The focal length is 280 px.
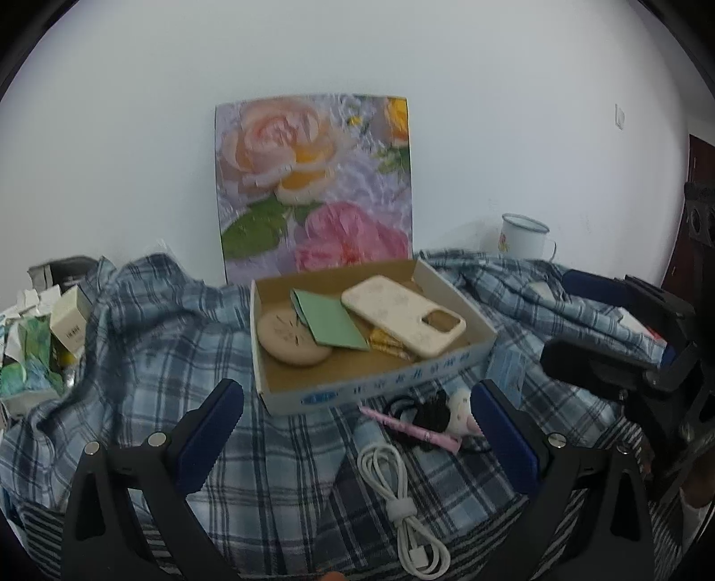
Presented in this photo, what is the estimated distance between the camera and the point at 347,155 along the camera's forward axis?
0.36 metres

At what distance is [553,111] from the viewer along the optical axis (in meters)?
0.43

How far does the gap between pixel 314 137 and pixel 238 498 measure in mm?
428

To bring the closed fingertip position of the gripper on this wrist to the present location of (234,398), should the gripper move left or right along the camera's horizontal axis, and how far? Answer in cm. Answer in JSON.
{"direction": "left", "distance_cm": 4.9}

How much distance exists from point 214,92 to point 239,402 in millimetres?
432

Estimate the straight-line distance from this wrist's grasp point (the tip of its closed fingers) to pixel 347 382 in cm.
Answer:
8.6

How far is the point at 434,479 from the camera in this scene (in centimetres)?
17.3

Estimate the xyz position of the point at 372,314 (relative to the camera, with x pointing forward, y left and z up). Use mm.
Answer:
(304, -17, -14)

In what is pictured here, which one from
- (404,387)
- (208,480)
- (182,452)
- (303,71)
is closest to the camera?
(182,452)

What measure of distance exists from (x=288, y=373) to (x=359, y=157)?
31.2cm

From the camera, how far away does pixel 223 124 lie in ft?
0.99

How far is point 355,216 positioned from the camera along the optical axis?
0.40 meters

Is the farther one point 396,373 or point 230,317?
point 230,317

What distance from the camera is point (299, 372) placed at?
25.6cm

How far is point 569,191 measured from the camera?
570mm

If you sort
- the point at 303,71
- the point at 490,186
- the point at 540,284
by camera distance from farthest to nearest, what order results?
the point at 490,186 → the point at 540,284 → the point at 303,71

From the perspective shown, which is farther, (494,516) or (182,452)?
(494,516)

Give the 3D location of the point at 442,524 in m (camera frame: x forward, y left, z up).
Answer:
(0.140, -0.060, -0.157)

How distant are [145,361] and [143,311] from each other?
0.07 meters

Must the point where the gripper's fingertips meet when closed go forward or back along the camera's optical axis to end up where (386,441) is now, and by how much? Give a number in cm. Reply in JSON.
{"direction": "forward", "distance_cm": 7.4}

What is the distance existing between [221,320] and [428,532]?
0.31 metres

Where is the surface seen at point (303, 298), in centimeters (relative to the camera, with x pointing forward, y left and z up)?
(30.7, 6.1, 0.4)

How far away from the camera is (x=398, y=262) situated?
38.7 centimetres

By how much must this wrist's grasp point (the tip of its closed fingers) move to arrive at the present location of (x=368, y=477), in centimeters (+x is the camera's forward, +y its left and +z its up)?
(3.5, -0.9, -9.0)

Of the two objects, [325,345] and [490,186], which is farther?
[490,186]

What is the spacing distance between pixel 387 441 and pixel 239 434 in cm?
12.6

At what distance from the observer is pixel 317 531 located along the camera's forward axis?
0.14 meters
